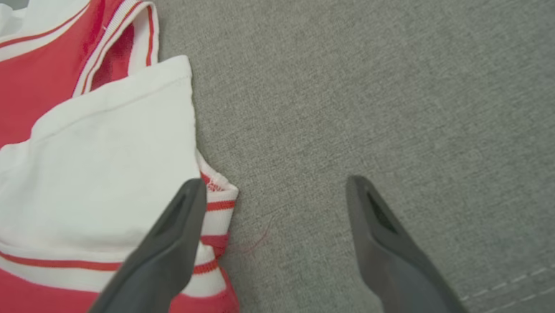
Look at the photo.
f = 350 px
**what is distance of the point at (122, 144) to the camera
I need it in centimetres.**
16.8 cm

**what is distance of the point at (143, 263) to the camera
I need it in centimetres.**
7.4 cm

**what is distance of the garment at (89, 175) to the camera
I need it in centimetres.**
16.7 cm

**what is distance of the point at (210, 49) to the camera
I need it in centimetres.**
18.7 cm

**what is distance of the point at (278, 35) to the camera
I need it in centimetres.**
17.4 cm

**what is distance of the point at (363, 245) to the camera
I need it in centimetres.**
8.6 cm

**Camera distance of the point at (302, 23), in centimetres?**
17.2 cm

